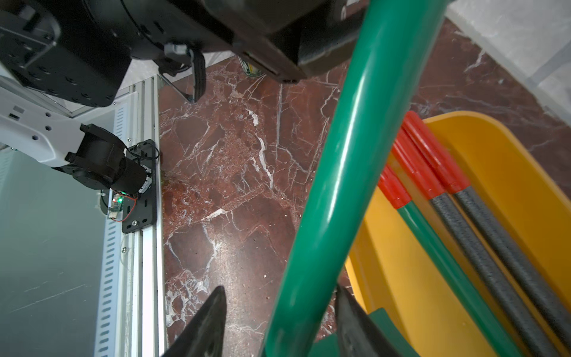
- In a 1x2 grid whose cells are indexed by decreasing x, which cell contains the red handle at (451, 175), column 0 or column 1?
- column 0
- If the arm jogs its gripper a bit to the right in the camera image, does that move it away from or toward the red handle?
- toward
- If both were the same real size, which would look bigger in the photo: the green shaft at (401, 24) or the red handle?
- the green shaft
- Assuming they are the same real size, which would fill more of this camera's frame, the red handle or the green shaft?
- the green shaft
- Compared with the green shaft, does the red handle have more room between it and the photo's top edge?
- yes
